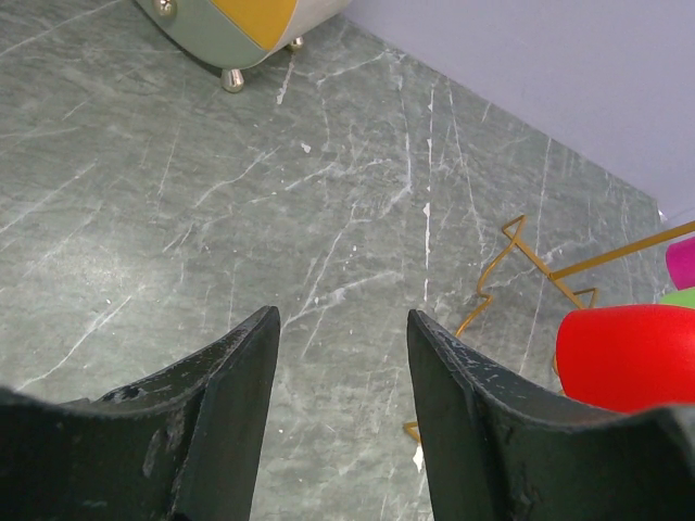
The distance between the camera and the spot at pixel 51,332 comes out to 12.7 in.
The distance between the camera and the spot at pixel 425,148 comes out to 24.1 in.
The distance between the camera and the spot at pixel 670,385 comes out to 9.9 in.
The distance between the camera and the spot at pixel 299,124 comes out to 20.4 in.
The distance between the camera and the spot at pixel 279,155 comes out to 19.1 in.
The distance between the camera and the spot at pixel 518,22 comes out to 24.2 in.
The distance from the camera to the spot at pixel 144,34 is 18.2 in.
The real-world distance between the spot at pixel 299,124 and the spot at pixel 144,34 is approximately 7.5 in.
